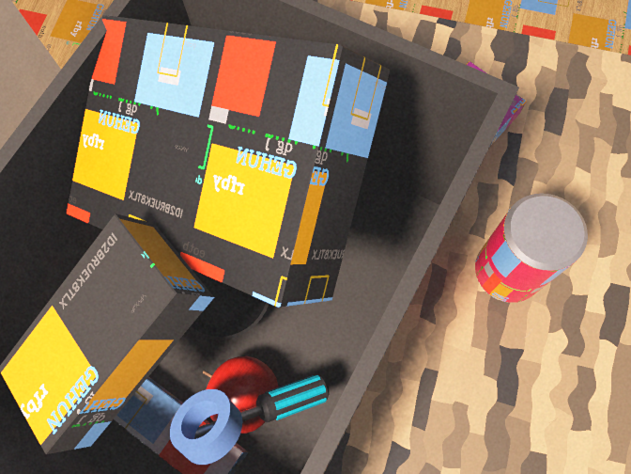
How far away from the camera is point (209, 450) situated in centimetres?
44.6

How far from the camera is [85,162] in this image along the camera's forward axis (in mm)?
477

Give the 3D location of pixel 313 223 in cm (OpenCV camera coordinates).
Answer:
(-0.1, -0.8, 37.5)

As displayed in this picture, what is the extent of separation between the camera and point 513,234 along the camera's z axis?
506mm

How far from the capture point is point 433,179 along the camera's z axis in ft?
1.967

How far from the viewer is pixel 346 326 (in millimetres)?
606

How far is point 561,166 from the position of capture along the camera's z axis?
2.151 feet

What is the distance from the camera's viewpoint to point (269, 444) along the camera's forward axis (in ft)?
1.880

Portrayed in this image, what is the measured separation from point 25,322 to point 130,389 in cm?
19.2

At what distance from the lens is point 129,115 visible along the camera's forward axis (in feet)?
1.475

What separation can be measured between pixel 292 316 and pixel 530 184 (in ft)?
0.918

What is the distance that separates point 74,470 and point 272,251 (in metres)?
0.279

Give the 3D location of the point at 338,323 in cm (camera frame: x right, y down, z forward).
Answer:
(2.2, 8.4, 60.7)

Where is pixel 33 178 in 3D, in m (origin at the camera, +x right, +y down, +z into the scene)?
(-0.212, -0.044, 0.465)

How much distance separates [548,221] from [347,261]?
0.199m

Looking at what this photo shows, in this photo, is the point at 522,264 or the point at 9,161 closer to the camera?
the point at 9,161

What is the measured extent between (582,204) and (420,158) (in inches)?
7.53

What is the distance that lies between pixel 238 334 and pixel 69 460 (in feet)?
0.579

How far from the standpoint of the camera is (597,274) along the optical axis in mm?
618
